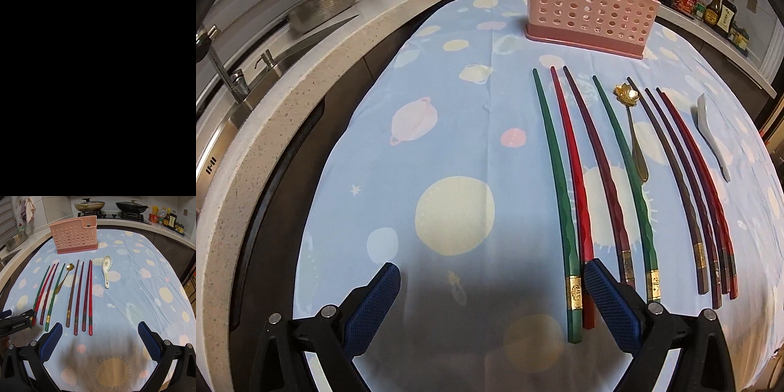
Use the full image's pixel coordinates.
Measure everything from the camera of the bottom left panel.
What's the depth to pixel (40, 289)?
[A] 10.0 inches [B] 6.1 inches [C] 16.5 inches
[A]
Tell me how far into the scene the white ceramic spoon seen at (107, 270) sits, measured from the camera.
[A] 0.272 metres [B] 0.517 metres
[A]
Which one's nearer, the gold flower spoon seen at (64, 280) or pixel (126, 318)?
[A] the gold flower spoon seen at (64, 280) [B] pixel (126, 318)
[B]
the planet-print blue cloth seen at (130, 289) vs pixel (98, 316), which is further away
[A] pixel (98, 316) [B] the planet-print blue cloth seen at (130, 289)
[B]
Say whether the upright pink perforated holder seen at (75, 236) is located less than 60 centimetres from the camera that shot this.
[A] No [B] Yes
[B]
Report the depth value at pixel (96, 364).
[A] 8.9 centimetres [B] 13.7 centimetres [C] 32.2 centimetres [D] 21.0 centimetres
[B]
